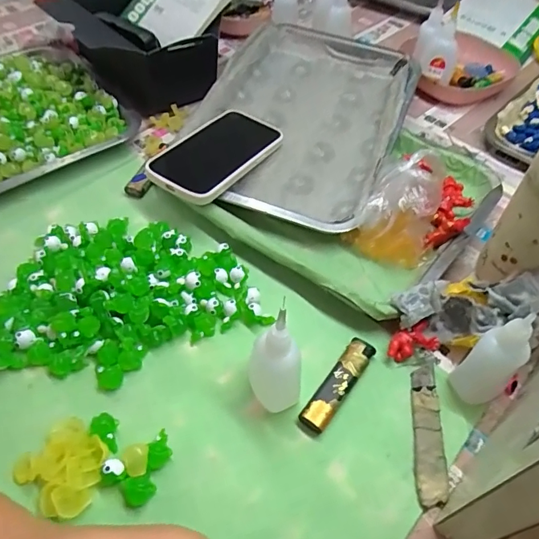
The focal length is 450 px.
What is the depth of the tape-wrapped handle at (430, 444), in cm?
31.4
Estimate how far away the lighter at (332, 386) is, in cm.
33.2
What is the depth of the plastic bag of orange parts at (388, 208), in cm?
42.1
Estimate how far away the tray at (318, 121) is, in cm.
52.5
